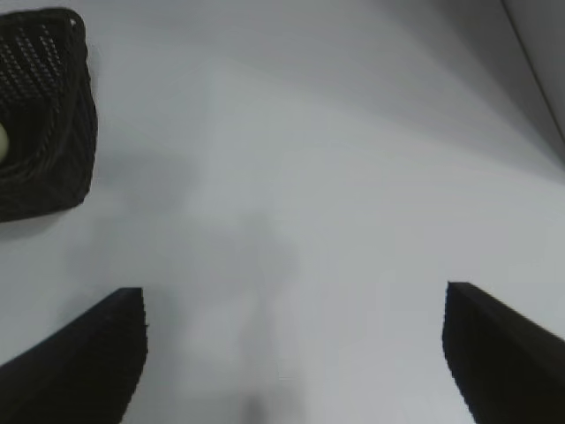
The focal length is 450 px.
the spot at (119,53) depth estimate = 549 mm
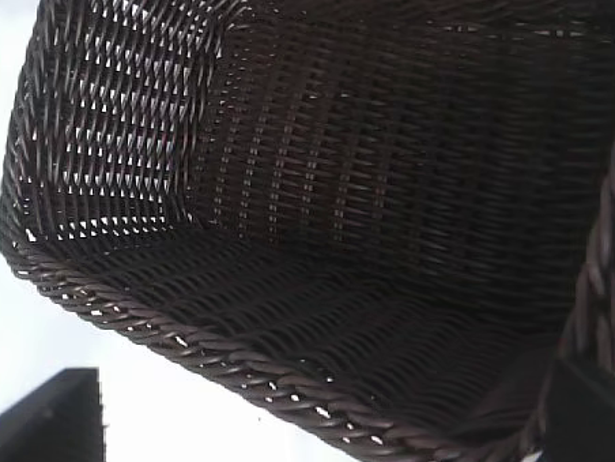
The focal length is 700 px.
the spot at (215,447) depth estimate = 360 mm
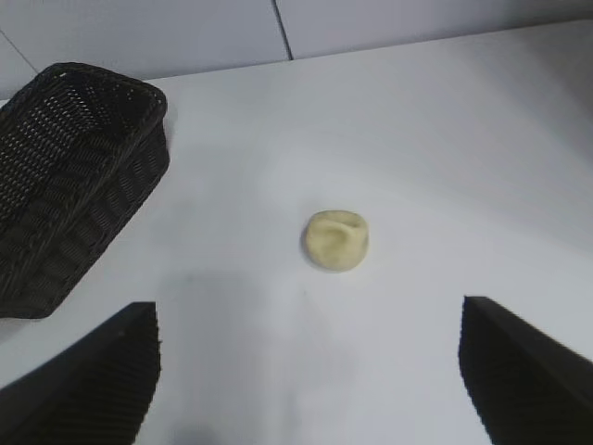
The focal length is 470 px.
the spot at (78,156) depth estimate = 592 mm
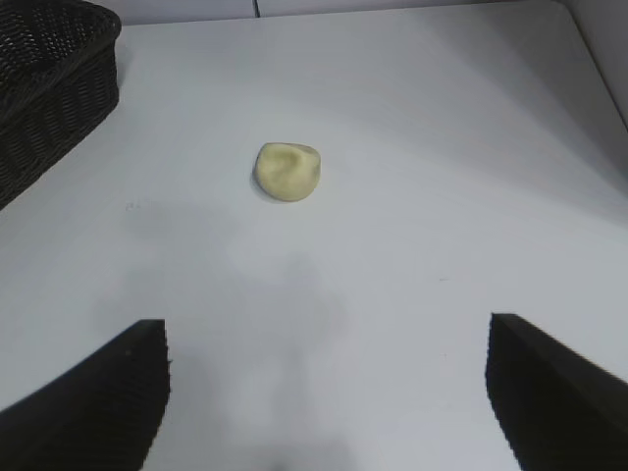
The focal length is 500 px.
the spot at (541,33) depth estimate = 596 mm
